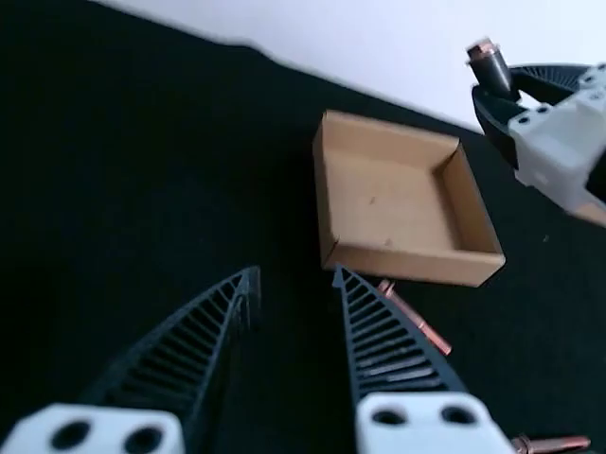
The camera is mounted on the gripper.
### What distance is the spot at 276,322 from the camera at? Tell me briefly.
That's 0.312 meters.

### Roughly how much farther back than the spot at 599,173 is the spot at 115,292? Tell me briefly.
0.099 meters farther.

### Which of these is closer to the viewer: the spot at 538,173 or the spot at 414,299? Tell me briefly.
The spot at 538,173 is nearer.

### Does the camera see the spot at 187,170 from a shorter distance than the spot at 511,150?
nope

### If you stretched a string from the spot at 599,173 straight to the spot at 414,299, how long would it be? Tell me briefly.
0.195 meters or so.

